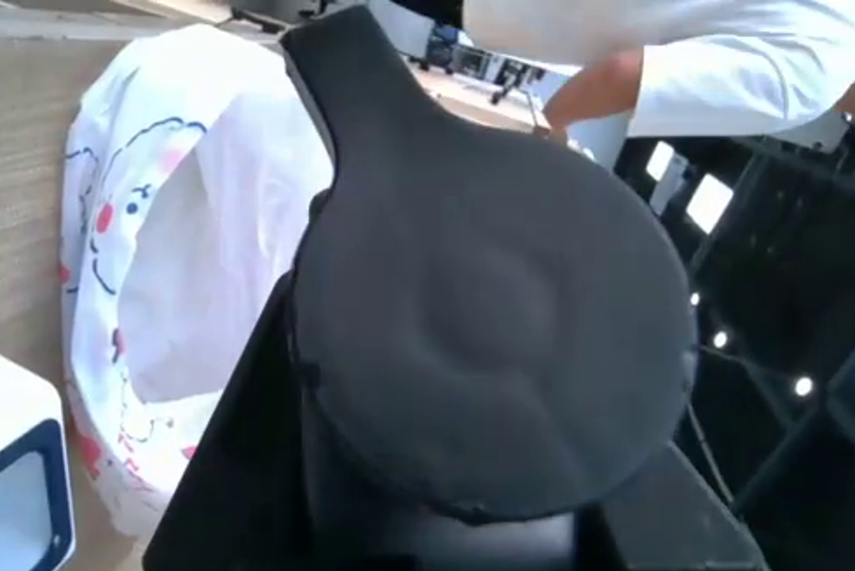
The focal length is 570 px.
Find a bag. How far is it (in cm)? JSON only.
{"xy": [243, 147], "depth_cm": 38.9}
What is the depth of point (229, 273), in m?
0.486
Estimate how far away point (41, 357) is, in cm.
33.0
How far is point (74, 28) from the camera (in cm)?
27.4
